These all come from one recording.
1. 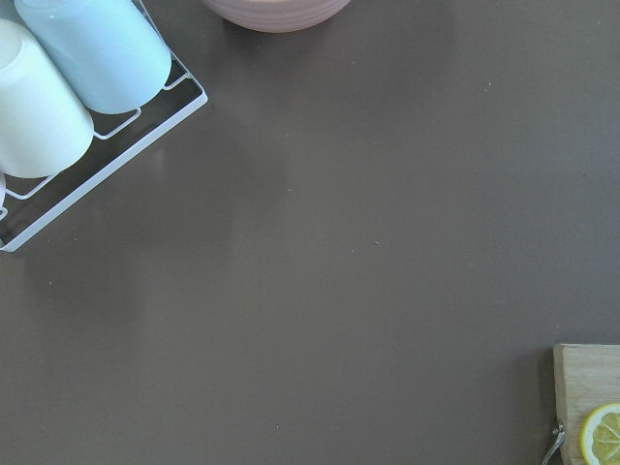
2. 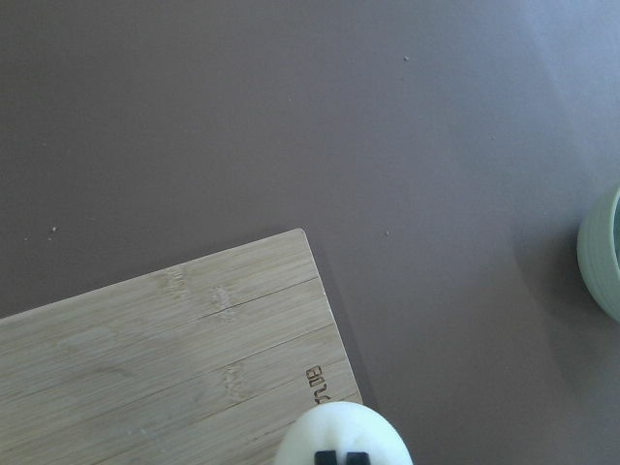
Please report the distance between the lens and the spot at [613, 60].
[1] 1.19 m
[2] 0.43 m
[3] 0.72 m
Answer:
[2] 0.43 m
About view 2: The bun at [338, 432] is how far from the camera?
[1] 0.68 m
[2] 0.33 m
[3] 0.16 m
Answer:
[3] 0.16 m
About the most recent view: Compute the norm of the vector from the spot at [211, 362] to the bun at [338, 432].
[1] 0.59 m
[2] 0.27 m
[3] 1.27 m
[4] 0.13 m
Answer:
[4] 0.13 m
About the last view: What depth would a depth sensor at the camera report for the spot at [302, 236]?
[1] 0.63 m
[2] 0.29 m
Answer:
[2] 0.29 m
